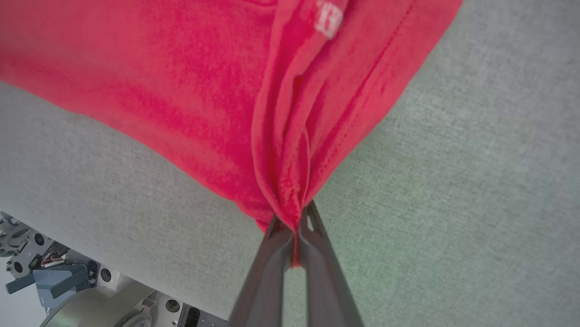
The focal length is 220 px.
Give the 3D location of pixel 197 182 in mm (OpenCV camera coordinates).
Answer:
(-49, 11, 118)

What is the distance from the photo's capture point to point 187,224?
5.01 inches

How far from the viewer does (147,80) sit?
0.336 feet

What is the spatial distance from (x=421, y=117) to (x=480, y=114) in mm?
25

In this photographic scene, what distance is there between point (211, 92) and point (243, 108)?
1.6 cm

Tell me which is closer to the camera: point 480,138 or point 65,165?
point 480,138

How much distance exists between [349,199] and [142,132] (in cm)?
10.8

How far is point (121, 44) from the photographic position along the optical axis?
0.320 ft

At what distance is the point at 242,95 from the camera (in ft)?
0.324

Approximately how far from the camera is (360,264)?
117 millimetres

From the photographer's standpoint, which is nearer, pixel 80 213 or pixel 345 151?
pixel 345 151

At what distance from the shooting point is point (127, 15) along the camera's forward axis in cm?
9.5

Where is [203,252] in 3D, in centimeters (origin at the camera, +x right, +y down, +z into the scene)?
(-5.1, 5.3, 13.1)

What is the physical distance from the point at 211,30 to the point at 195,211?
0.297ft

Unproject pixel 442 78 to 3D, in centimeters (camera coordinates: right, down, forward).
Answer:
(6.5, -3.6, 9.4)

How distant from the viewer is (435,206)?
0.104 metres

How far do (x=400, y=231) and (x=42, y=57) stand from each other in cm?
20.1

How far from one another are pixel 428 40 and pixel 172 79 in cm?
11.1

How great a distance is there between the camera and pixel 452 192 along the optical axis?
0.333ft

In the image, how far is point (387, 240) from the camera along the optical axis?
112mm

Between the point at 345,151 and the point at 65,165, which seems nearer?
the point at 345,151
